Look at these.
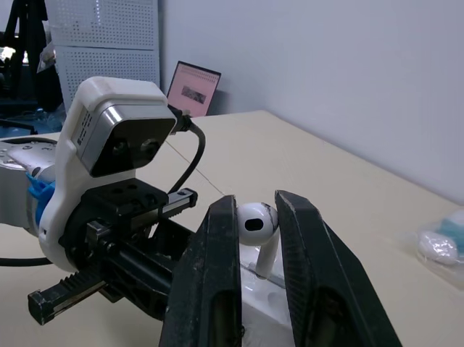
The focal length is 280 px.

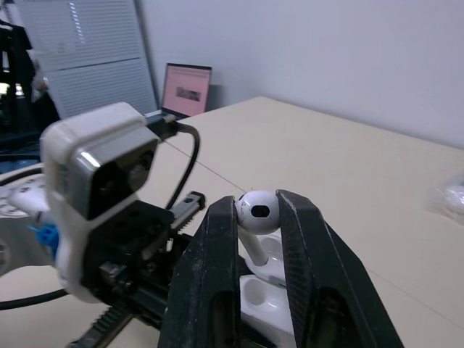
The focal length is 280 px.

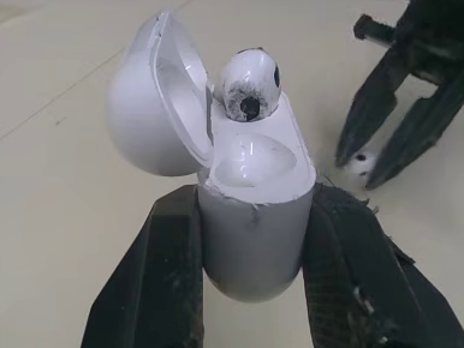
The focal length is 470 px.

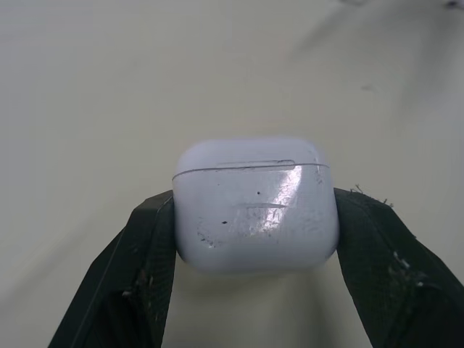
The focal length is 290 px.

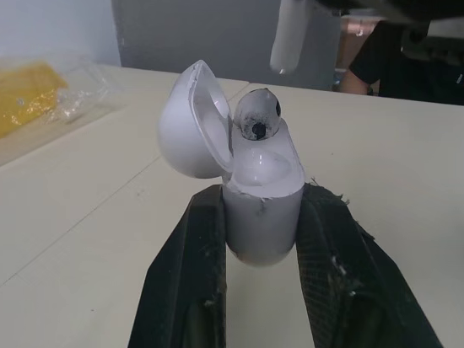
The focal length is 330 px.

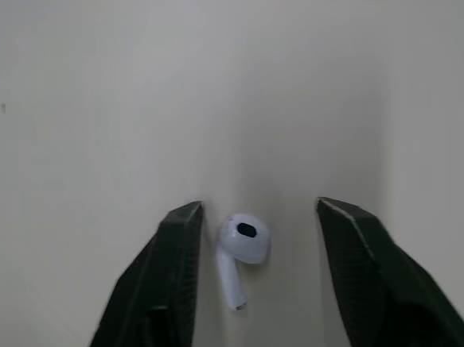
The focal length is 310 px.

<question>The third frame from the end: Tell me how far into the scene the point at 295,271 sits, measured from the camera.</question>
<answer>The depth of the point at 295,271 is 8.3 cm.</answer>
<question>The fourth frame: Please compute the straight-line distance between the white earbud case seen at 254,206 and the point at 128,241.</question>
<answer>Going straight from the white earbud case seen at 254,206 to the point at 128,241 covers 3.5 cm.</answer>
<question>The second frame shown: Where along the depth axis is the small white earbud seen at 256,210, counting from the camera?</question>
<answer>Along the camera's viewing axis, the small white earbud seen at 256,210 is 9.6 cm out.</answer>
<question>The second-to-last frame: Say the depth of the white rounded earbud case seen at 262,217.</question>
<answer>From the lens, the white rounded earbud case seen at 262,217 is about 7.7 cm away.</answer>
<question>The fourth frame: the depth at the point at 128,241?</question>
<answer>Looking through the camera, the point at 128,241 is about 6.8 cm away.</answer>
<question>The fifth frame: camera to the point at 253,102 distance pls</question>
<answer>The range from the camera to the point at 253,102 is 8.7 cm.</answer>
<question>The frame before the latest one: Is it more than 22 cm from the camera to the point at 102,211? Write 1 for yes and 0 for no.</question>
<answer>1</answer>
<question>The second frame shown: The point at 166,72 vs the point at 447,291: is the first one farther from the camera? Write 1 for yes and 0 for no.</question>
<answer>1</answer>
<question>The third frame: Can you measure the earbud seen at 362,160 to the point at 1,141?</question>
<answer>The actual distance between the earbud seen at 362,160 and the point at 1,141 is close to 22.5 cm.</answer>
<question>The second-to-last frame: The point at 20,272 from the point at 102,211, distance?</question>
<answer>The segment joining the point at 20,272 and the point at 102,211 has a length of 8.1 cm.</answer>
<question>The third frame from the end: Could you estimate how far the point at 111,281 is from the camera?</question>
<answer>By my estimate, the point at 111,281 is 6.1 cm from the camera.</answer>
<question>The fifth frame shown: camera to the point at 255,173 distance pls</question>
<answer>The depth of the point at 255,173 is 7.9 cm.</answer>
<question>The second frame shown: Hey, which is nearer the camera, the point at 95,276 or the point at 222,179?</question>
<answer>Of the point at 95,276 and the point at 222,179, the shallower in depth is the point at 95,276.</answer>
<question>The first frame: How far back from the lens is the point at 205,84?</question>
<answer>The camera's distance to the point at 205,84 comes out to 109.1 cm.</answer>
